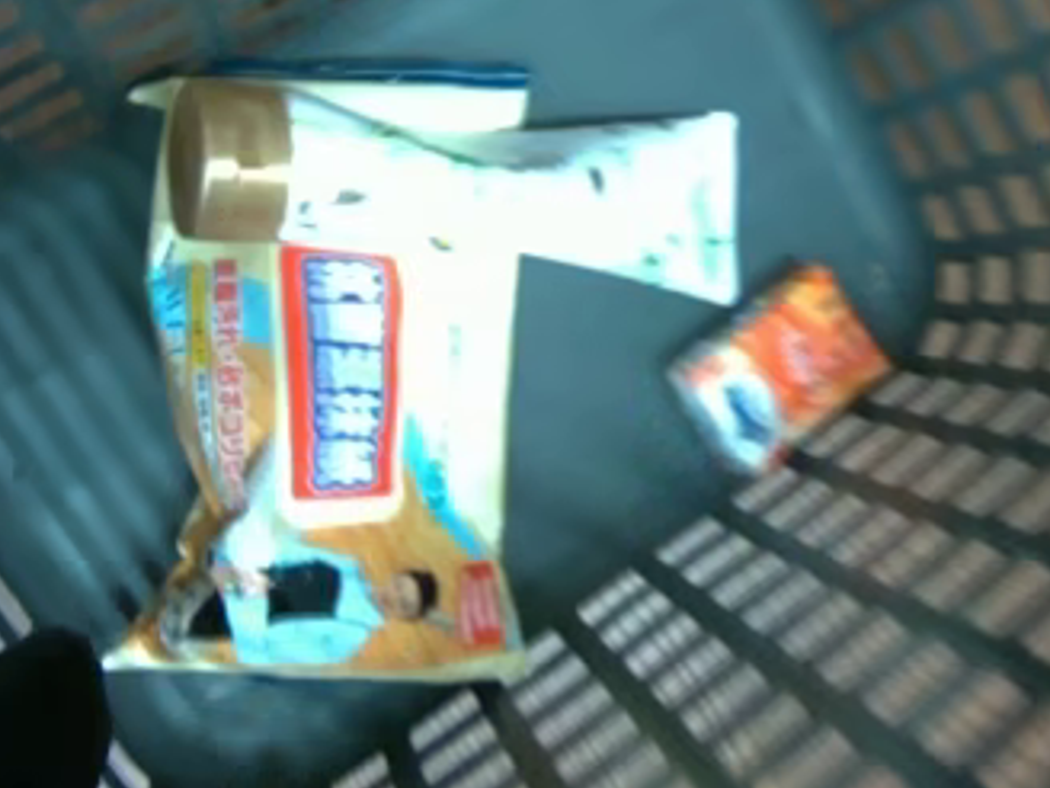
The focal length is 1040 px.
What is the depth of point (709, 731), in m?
0.29
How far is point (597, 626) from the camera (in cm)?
37.1
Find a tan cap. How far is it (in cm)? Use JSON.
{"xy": [232, 126], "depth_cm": 30.4}
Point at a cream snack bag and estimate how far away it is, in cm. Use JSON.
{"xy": [331, 334], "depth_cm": 33.8}
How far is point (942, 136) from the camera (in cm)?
40.7
